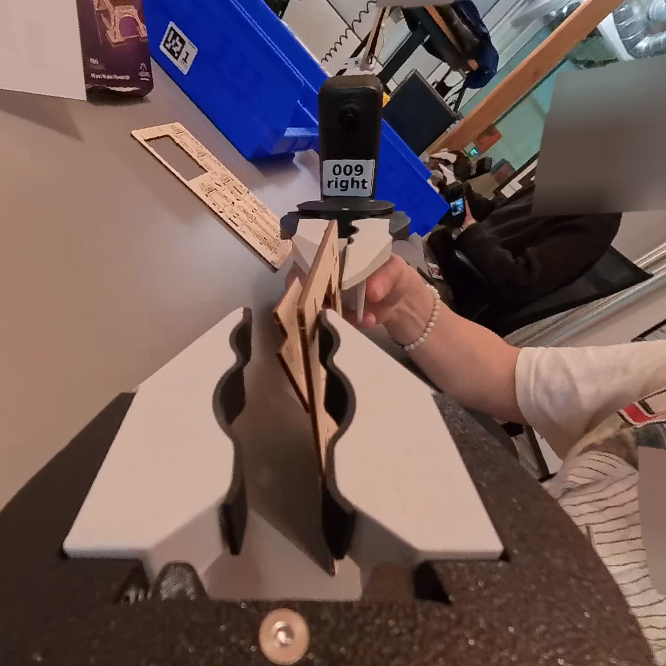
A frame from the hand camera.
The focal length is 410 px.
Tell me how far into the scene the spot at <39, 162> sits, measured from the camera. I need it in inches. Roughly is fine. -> 9
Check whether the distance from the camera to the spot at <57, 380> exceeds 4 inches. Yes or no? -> yes
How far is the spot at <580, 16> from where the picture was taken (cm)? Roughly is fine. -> 335
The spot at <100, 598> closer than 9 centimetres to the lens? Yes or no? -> yes
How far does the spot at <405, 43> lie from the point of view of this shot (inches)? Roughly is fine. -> 110
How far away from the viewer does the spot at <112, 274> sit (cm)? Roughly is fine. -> 23
